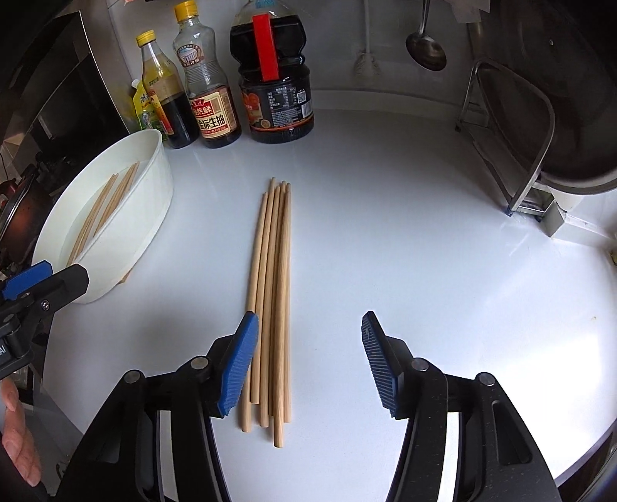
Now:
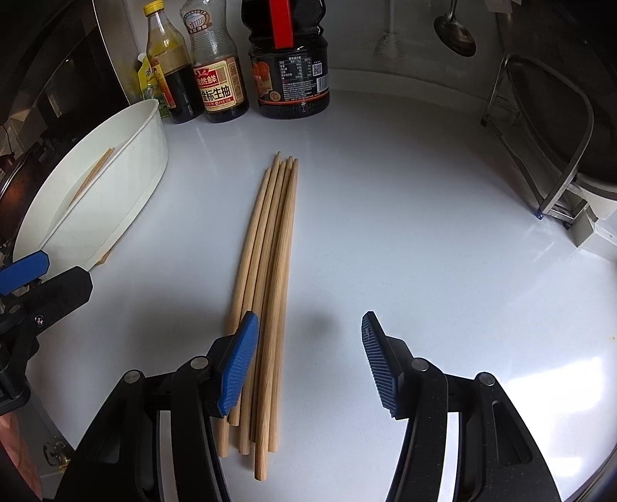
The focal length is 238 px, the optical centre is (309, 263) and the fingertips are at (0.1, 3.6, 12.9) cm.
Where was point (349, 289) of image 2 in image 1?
[342, 294]
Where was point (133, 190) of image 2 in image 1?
[149, 216]
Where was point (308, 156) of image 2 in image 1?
[300, 178]
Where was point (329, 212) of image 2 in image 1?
[320, 228]
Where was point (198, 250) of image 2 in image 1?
[211, 269]
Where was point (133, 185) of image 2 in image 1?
[148, 212]
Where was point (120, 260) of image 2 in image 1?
[139, 278]
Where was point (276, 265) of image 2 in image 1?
[279, 279]
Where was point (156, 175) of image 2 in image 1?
[167, 200]
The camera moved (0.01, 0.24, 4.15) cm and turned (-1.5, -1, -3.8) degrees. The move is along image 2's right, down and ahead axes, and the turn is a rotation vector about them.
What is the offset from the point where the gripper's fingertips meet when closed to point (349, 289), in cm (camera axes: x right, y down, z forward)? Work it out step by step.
Match in image 1: (342, 294)
Lens distortion: small
Corrected for the turn = (342, 294) rotated by (1.5, 1, 3.8) degrees = (344, 290)
Shift in x = 344 − 349 = -5 px, too small to triangulate
Estimated depth ≈ 15.5 cm
Right of the camera = (x − centre x) × depth ÷ focal length = (349 − 309) × 15.5 ÷ 238 = 2.6 cm
Down from the camera = (y − centre y) × depth ÷ focal length = (289 − 263) × 15.5 ÷ 238 = 1.7 cm
Offset = (right, down, depth) − fingertips = (2.6, 1.7, 15.5) − (0.1, 3.6, 12.9) = (2.5, -1.9, 2.6) cm
If I closed now, would that point be between the fingertips? no
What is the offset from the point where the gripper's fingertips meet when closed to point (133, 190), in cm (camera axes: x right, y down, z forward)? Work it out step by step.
Match in image 1: (149, 216)
Lens distortion: too large to triangulate
Estimated depth ≈ 17.5 cm
Right of the camera ≈ -17.1 cm
Down from the camera ≈ -7.0 cm
Offset = (right, down, depth) − fingertips = (-17.1, -7.0, 17.5) − (0.1, 3.6, 12.9) = (-17.2, -10.6, 4.6) cm
If I closed now, would that point be between the fingertips? no
